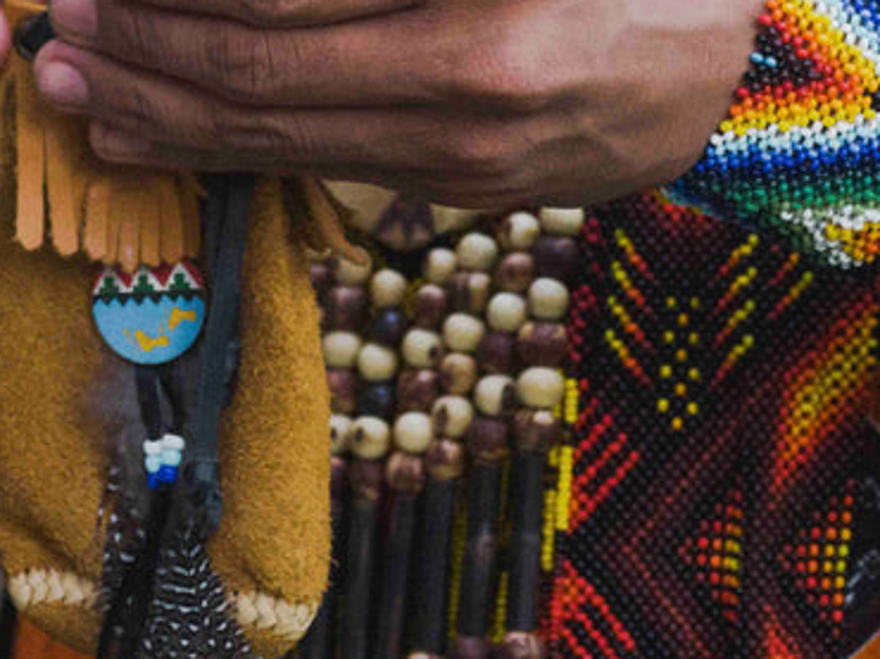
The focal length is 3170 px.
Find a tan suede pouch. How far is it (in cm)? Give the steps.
Pixel: (91, 384)
Edge pixels: (5, 3), (262, 655)
Size in pixels = sqrt((262 - 5)^2 + (655 - 3)^2) = 701 px
Real size ≈ 16.5 cm
Depth = focal length * real size / size in pixels = 3170 * 16.5 / 701 = 74.6 cm
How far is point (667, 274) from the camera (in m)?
0.825
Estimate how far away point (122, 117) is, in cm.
72.3
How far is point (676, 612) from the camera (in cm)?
81.7
